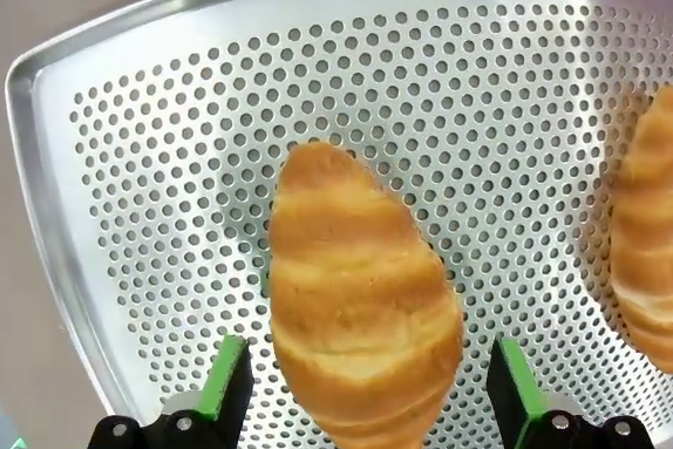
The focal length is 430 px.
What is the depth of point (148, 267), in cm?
16.5
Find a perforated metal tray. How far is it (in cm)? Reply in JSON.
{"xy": [488, 74], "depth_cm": 15.6}
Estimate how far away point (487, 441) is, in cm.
20.2
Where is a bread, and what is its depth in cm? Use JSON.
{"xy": [367, 318], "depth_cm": 12.8}
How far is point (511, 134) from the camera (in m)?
0.164
